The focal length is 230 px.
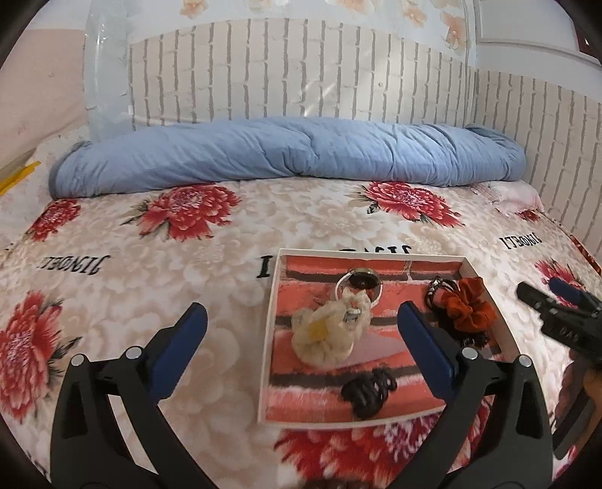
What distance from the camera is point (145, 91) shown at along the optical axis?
2.387 feet

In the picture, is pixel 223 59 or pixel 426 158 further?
pixel 223 59

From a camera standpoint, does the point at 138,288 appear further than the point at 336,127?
No

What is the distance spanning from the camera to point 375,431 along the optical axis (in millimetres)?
161

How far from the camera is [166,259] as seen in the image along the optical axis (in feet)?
1.153

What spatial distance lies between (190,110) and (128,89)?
1.235 feet

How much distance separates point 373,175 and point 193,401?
0.691 meters

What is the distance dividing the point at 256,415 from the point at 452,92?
1.520m

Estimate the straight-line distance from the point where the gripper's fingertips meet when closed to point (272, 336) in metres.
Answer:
0.138

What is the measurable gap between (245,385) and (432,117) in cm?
137.3

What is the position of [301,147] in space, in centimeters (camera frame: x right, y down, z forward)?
(0.0, -26.1, 62.3)

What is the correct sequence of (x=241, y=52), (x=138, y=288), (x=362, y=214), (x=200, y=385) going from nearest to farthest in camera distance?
(x=200, y=385), (x=138, y=288), (x=362, y=214), (x=241, y=52)

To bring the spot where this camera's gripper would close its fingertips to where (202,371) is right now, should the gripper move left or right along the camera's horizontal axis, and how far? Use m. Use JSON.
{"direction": "left", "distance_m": 0.106}

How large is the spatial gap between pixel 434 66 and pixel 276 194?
44.58 inches

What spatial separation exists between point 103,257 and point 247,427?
0.410 metres

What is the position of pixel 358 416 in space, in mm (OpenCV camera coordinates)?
(51, 159, 159)

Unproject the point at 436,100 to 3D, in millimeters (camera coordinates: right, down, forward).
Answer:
(732, -750, 932)

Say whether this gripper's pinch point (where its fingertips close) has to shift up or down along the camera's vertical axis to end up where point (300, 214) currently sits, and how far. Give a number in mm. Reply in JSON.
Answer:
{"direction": "up", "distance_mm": 89}

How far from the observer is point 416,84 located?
34.79 inches

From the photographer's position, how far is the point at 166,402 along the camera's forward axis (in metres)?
0.167

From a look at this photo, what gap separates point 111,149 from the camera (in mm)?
548

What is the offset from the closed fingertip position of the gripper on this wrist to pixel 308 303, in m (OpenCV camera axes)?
(0.010, 0.049, 0.169)

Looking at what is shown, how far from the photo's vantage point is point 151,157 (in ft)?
1.830

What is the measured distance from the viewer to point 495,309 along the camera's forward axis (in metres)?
0.248

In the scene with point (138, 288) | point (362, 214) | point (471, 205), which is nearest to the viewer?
point (138, 288)

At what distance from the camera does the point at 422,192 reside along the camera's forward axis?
652 millimetres

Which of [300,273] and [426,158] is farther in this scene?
[426,158]
